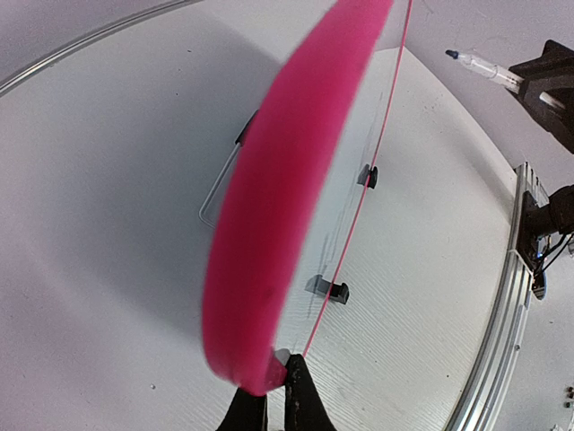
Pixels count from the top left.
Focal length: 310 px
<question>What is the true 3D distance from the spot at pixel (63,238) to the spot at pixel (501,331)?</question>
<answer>60.1 centimetres.</answer>
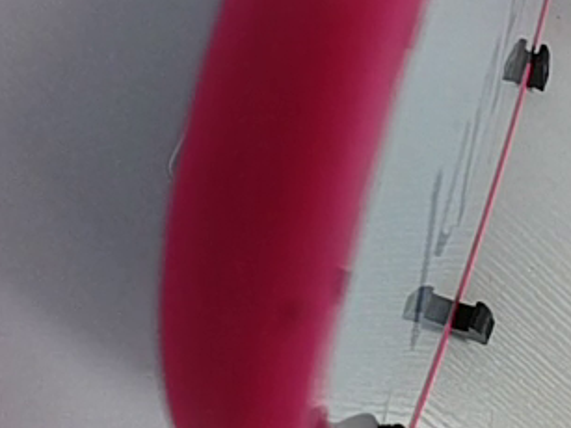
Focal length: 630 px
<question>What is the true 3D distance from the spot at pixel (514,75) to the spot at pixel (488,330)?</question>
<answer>15.6 centimetres.</answer>
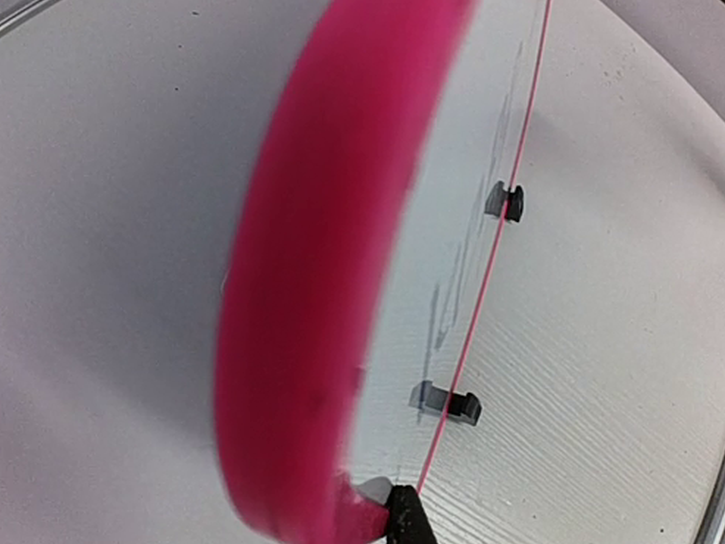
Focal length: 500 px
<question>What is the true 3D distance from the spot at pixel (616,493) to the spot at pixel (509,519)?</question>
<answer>9.7 centimetres.</answer>
